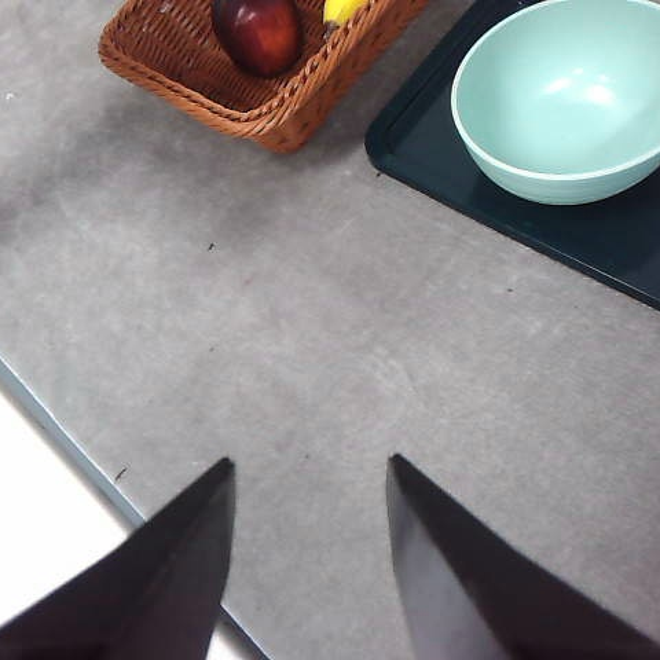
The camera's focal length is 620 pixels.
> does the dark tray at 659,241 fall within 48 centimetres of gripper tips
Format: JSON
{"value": true}
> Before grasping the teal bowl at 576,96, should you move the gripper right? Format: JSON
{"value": true}
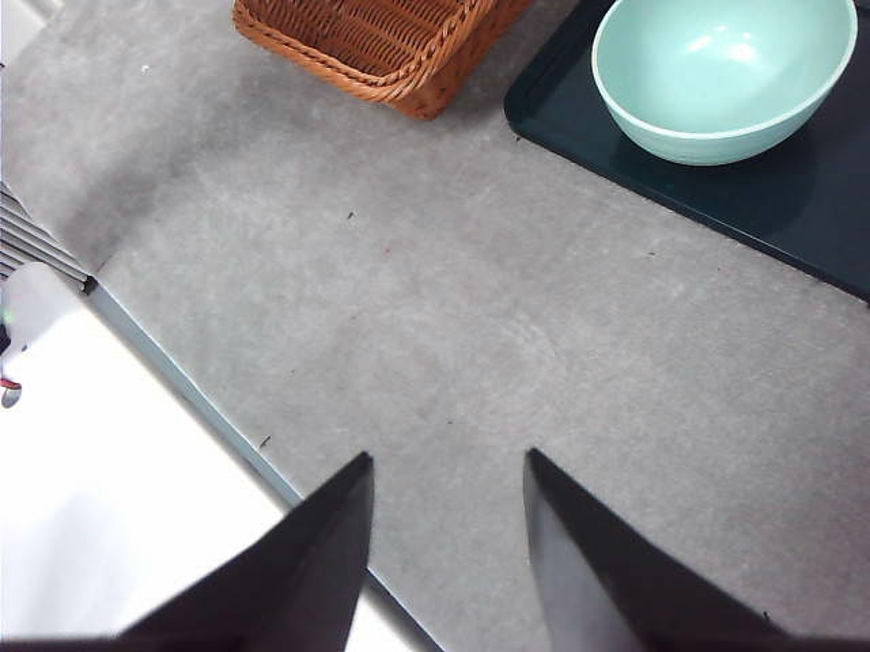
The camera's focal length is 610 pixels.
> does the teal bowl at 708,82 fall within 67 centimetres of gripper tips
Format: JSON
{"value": true}
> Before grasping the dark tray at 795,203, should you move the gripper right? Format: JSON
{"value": true}
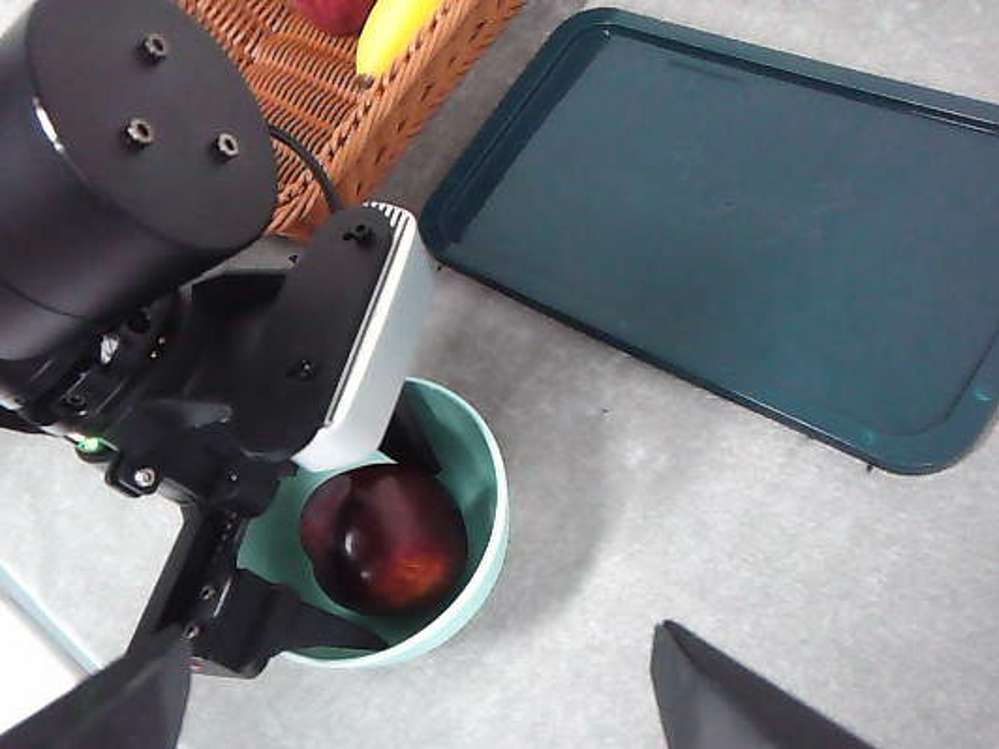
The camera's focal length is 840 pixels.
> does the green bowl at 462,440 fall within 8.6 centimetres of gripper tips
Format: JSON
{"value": false}
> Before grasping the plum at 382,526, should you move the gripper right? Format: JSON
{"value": false}
